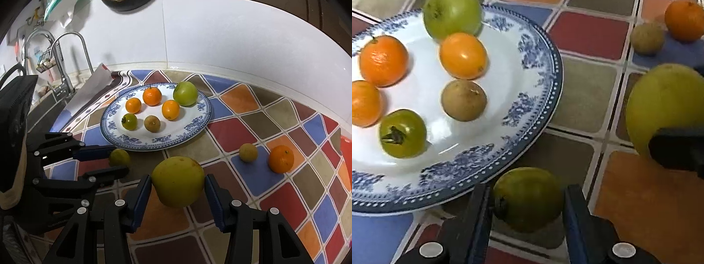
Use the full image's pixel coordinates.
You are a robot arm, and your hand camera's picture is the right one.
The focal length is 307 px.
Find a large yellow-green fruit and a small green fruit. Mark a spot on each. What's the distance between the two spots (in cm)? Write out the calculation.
Large yellow-green fruit: at (672, 108), depth ~ 12.2 cm
Small green fruit: at (528, 198), depth ~ 11.5 cm
Offset in the image plane ~ 7.2 cm
Depth offset = 12.2 - 11.5 = 0.7 cm
Distance = sqrt(offset in the image plane**2 + depth offset**2) = sqrt(7.2**2 + 0.7**2) = 7.2 cm
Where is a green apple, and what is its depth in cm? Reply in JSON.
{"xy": [452, 12], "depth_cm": 22.6}
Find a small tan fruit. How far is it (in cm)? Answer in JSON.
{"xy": [648, 37], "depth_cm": 22.3}
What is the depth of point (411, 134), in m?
0.165
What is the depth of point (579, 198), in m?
0.111
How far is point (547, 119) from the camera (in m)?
0.176
